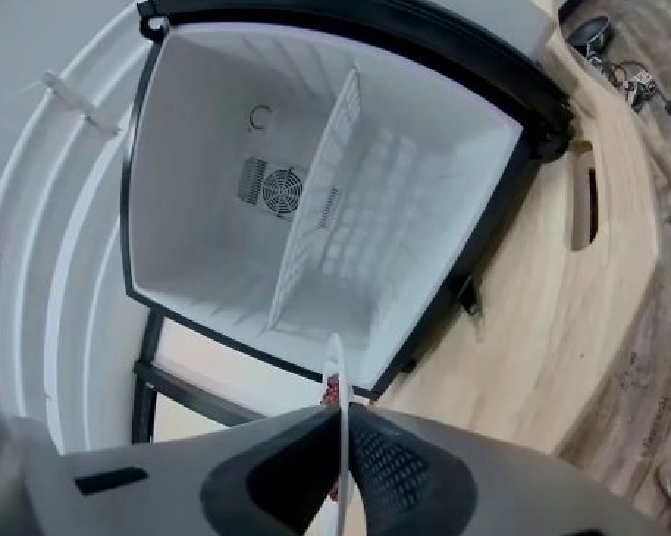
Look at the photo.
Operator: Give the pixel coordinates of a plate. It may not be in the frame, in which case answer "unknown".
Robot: (345, 463)
